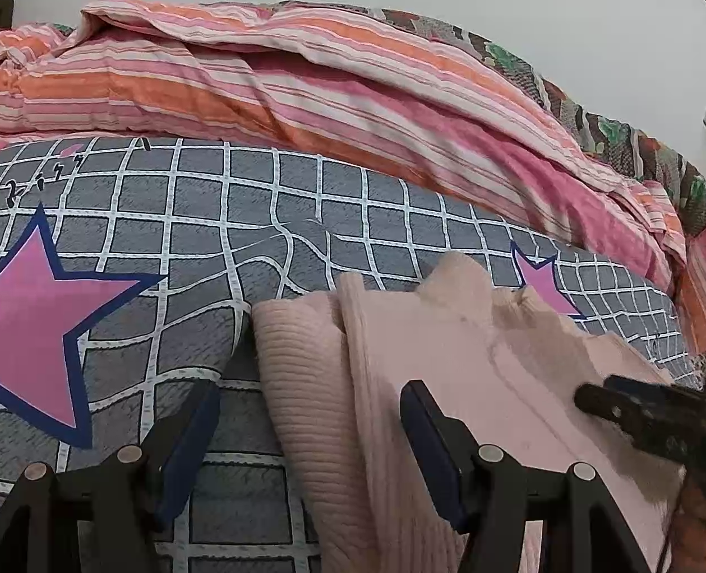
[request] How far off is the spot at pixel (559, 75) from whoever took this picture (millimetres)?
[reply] 486
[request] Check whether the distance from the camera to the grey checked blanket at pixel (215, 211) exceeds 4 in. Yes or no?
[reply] Yes.
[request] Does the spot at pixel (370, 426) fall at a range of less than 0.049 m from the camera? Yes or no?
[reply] No.
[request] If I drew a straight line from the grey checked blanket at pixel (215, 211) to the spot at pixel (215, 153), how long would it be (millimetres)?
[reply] 55
